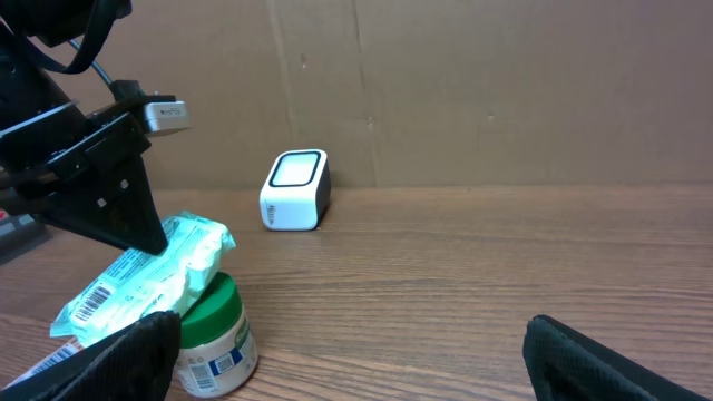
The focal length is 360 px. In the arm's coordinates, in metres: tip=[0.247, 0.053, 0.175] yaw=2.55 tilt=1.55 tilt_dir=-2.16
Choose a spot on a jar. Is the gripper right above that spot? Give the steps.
Jar: pixel (216, 362)
Spot straight below the gripper: below the image
Gap right in the image ≈ -0.126 m
Gap up in the image ≈ 0.124 m
Image right, in the arm's axes = (cos(yaw), sin(yaw)) = (cos(2.55), sin(2.55)) = (-0.830, 0.558)
Image up, in the arm's axes = (-sin(yaw), cos(yaw)) = (-0.558, -0.830)
Move = gap right * image right + gap up * image up = -0.126 * (-0.830, 0.558) + 0.124 * (-0.558, -0.830) = (0.035, -0.173) m
Target = tip + move = (0.247, 0.053) + (0.035, -0.173) = (0.282, -0.120) m
Distance to move = sqrt(0.035^2 + (-0.173)^2) = 0.177 m
Lined up (within 0.02 m)? 0.177 >= 0.02, so no
